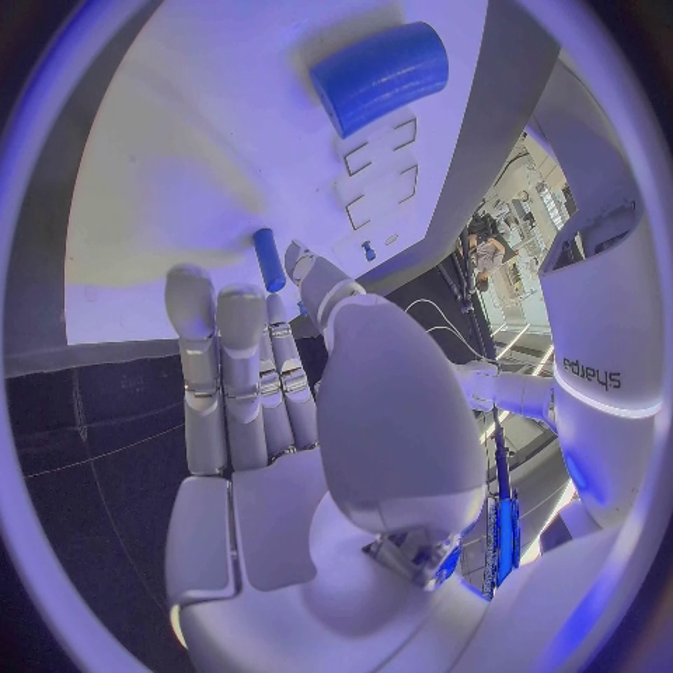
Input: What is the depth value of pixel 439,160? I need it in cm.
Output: Maybe 14.6 cm.
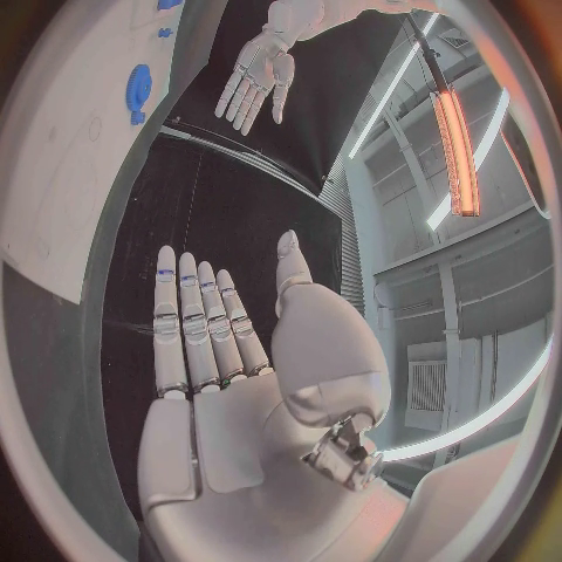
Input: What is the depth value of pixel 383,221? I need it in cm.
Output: Maybe 218.4 cm.
